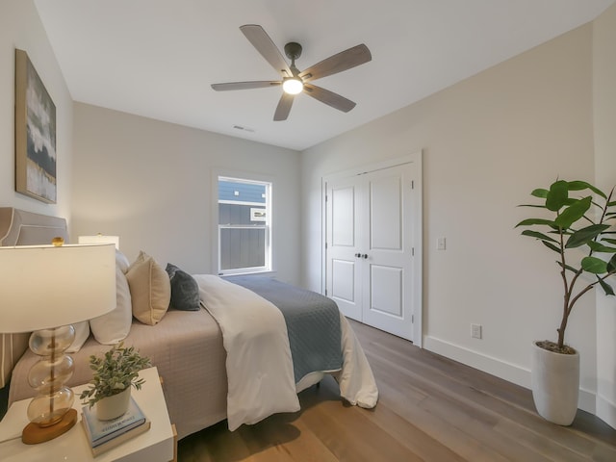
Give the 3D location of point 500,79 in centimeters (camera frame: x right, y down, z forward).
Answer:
(162, -127, 223)

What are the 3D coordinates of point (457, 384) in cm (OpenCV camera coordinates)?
(120, 123, 213)

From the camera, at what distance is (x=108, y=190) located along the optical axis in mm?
3037

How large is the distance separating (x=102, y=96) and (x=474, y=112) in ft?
12.0

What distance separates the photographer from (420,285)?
9.21 feet

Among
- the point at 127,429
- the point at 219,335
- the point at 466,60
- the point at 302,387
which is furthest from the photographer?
the point at 466,60

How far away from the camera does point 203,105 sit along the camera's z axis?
293cm

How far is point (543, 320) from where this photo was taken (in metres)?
2.03

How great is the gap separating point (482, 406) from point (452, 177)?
6.17 ft

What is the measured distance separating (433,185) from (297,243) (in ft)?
8.00

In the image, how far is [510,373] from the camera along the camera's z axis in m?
2.17

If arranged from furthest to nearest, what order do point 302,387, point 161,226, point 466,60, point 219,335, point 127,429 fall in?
point 161,226
point 466,60
point 302,387
point 219,335
point 127,429

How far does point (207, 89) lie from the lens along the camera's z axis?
8.57 ft

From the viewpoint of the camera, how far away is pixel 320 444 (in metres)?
1.52

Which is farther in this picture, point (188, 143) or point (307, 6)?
point (188, 143)

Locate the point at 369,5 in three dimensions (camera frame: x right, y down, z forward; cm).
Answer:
(38, -140, 165)

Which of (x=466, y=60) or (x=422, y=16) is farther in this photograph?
(x=466, y=60)

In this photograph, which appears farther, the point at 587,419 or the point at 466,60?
the point at 466,60

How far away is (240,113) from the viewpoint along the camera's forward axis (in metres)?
3.12

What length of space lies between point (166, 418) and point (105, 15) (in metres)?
2.36

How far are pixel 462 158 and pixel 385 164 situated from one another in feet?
2.86

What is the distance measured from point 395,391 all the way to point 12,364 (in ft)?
7.29

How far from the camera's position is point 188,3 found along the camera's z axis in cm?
164
